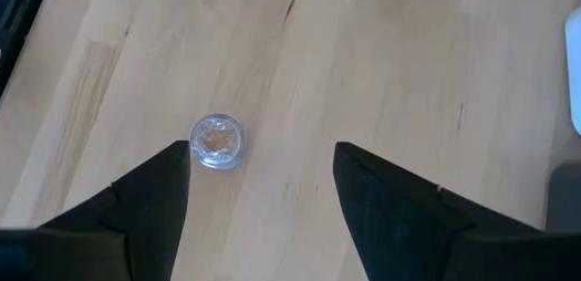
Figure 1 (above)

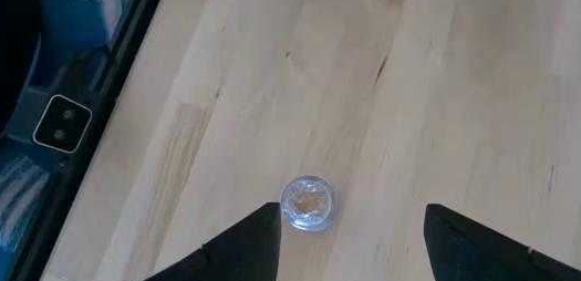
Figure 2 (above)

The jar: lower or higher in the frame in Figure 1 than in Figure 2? higher
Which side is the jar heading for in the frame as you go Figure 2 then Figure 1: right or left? left
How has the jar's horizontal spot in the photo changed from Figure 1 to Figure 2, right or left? right
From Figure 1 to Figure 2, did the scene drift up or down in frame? down
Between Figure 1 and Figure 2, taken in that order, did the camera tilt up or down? up
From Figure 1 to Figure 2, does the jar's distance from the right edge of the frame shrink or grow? shrink
